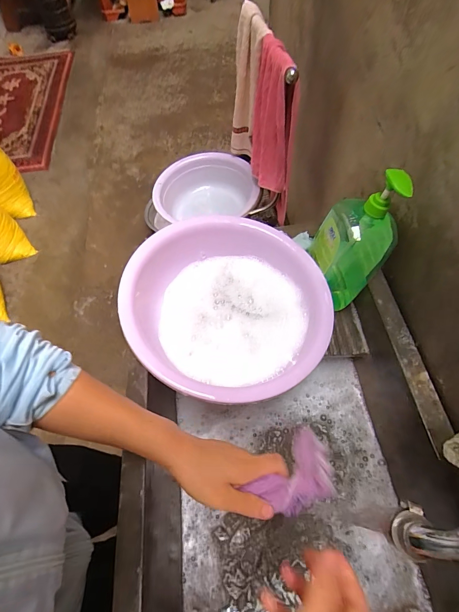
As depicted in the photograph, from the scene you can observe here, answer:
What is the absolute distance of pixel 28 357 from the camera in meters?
0.287

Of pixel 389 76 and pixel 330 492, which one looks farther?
pixel 389 76

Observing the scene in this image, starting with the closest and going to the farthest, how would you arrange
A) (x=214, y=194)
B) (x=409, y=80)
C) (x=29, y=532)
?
(x=29, y=532), (x=409, y=80), (x=214, y=194)

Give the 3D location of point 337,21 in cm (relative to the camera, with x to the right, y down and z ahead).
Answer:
(24.2, -63.9, 71.7)

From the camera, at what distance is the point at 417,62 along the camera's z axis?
1.498 feet

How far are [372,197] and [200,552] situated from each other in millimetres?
668

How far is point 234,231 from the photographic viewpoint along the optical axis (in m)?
0.616

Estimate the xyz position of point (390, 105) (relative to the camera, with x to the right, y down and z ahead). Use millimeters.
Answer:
(274, -342, 542)

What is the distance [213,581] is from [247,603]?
66 mm

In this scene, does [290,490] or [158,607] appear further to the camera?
[158,607]

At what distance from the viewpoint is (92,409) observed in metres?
0.310

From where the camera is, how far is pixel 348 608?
265 millimetres

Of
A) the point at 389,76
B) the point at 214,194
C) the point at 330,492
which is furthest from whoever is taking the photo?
the point at 214,194

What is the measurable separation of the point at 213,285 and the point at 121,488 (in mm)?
370

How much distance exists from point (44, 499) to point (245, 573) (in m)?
0.464

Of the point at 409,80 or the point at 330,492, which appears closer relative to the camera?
the point at 330,492

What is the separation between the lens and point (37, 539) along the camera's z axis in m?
0.224

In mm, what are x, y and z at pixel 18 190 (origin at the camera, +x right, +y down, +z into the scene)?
(-1324, -723, 2002)

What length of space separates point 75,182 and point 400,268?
2.107 metres

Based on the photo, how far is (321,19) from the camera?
79.9cm

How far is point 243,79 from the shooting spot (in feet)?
2.841

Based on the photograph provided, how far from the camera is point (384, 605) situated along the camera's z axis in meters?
0.524

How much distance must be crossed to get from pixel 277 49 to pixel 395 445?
33.80 inches
